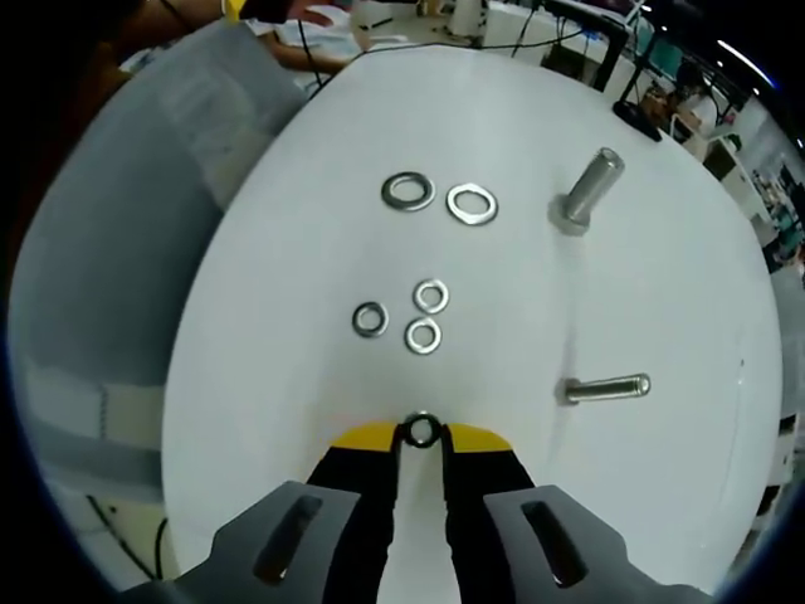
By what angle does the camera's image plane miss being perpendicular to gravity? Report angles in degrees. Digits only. 20
